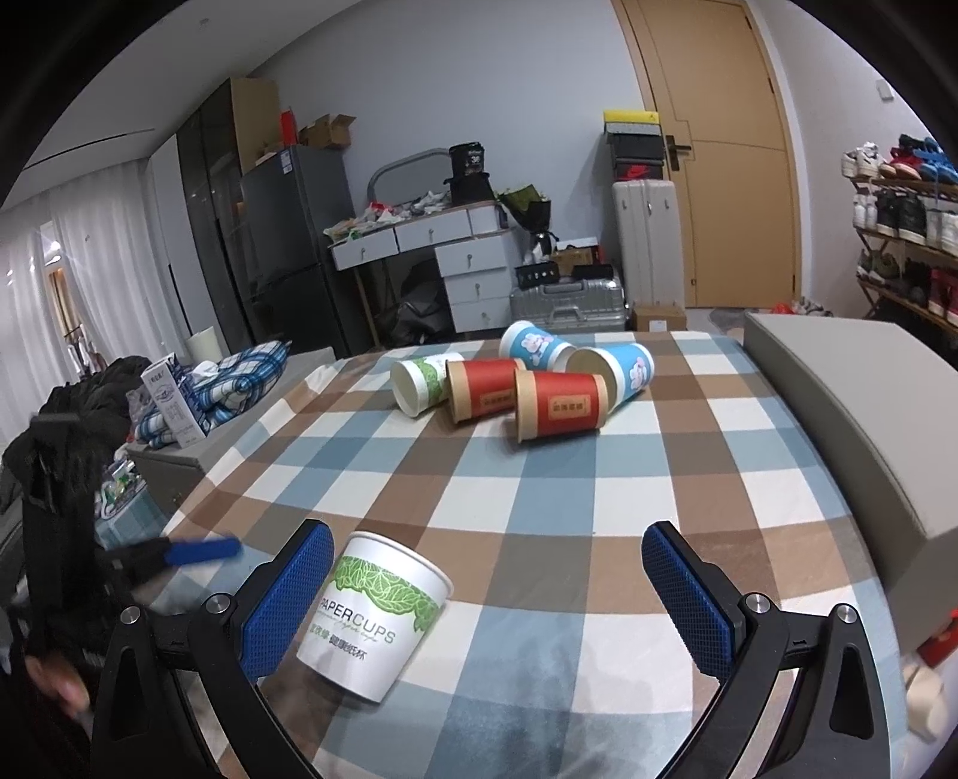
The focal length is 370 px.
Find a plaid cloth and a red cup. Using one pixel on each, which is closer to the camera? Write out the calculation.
Plaid cloth: pixel (554, 664), depth ~ 16.5 cm
Red cup: pixel (480, 385), depth ~ 37.2 cm
Depths: 16.5 < 37.2
Closer: plaid cloth
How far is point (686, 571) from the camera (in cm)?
7.9
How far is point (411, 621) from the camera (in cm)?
16.4
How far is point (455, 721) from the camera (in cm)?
14.3
